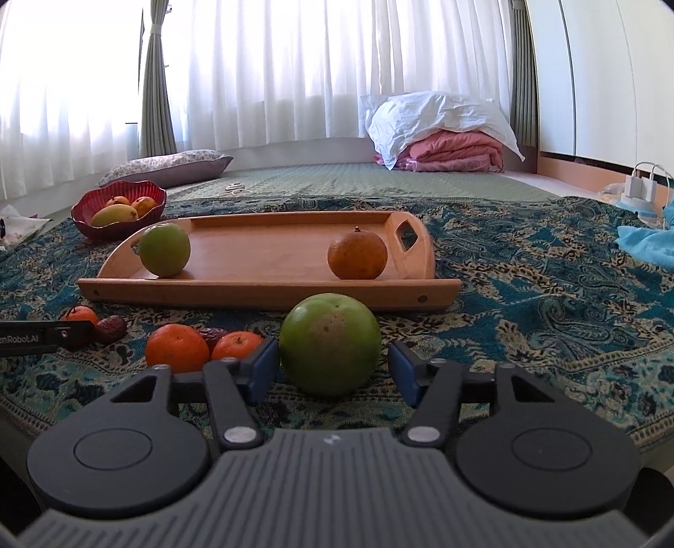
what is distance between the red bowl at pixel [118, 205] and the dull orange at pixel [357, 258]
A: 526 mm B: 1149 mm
A
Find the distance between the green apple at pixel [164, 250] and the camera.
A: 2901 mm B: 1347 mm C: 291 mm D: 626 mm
C
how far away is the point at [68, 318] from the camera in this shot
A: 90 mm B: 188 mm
B
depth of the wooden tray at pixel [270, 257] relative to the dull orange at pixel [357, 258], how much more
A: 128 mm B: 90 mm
B
